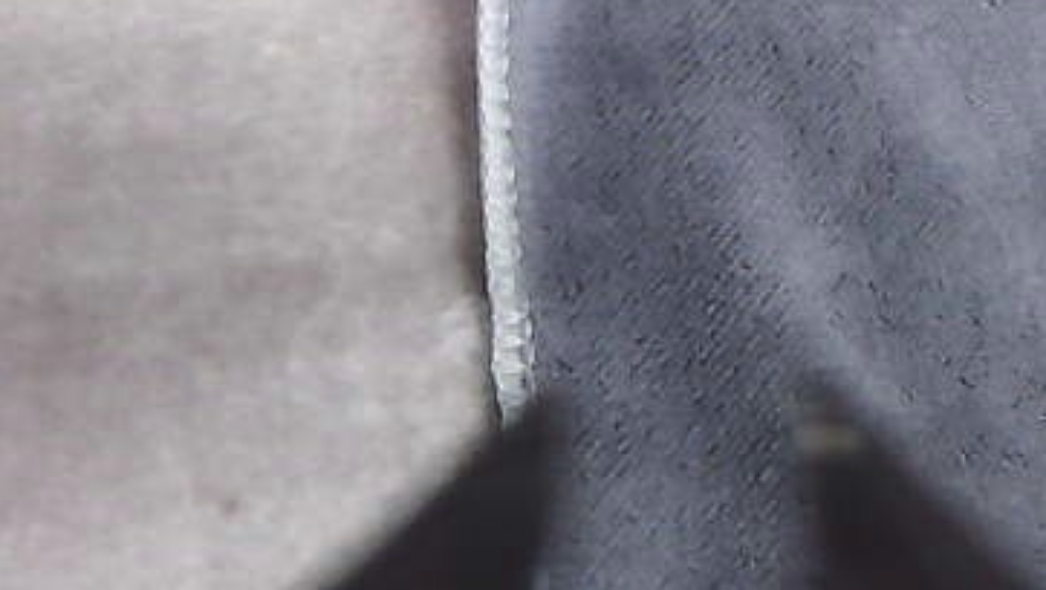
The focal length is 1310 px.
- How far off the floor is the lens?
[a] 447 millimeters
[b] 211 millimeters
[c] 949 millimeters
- b
